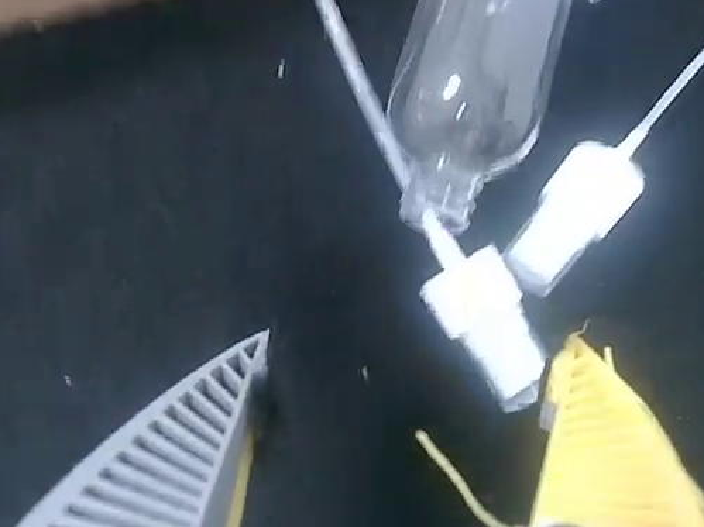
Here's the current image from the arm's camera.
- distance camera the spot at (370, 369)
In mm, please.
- 179mm
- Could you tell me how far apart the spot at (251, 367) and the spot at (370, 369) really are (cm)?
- 6.4cm
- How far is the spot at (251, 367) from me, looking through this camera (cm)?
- 12.0cm
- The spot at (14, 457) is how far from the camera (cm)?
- 16.4cm
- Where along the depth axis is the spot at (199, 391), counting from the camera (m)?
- 0.114m
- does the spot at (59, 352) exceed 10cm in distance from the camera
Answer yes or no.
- yes
